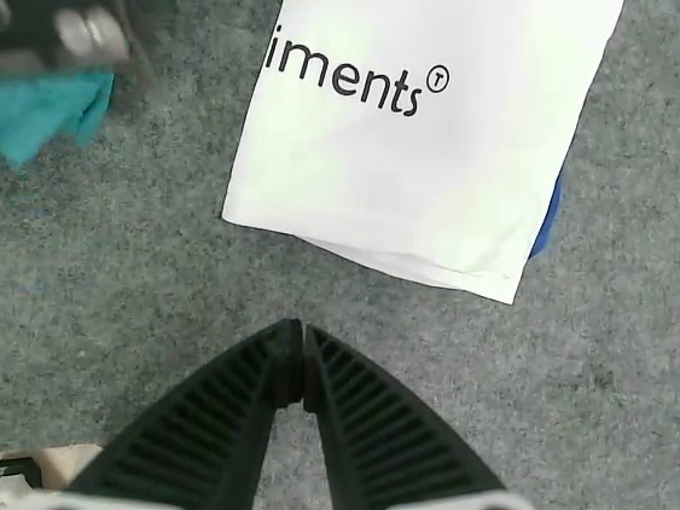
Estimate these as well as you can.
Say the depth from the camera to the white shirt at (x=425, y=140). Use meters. 0.243 meters.
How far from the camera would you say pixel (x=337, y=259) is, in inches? 10.8 inches.
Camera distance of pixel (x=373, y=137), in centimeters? 23.6 centimeters.
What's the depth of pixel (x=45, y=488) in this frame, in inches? 10.1 inches.
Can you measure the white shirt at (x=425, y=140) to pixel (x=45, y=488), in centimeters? 23.9 centimeters.
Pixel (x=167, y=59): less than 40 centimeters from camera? Yes.
